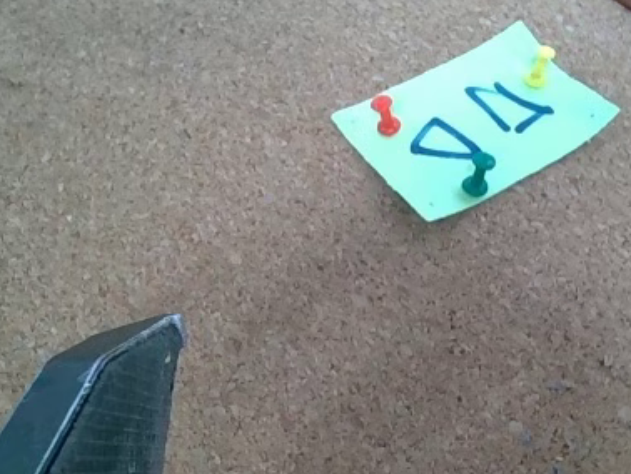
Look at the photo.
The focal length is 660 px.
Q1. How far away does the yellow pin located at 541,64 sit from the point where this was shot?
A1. Maybe 227 millimetres.

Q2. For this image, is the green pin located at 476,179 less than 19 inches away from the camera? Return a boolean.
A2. true

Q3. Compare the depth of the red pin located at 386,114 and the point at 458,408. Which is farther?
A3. The red pin located at 386,114 is more distant.

